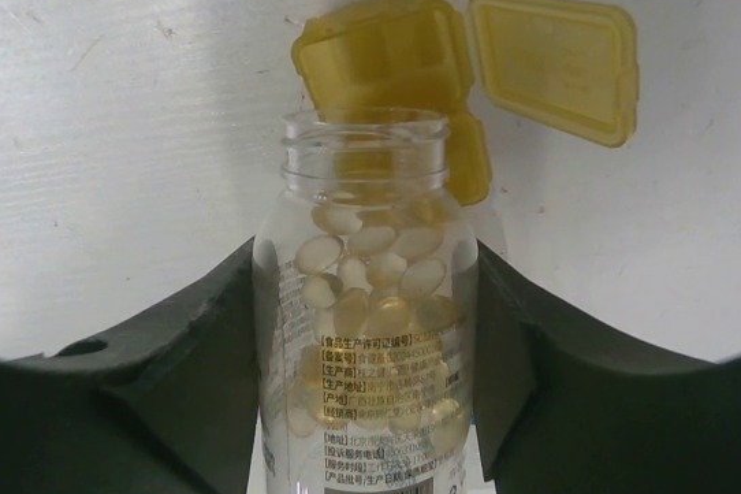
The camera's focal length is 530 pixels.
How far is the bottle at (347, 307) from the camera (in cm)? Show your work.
Physical size ≈ 4.8 cm
Endpoints: (254, 307), (475, 307)
Size in the image = 475 − 254 = 221 px
Distance from the camera = focal length × physical size / size in the image = 530 × 4.8 / 221 = 11.5 cm
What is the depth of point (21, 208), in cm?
18.1
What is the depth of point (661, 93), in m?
0.156
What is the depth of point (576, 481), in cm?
6.9
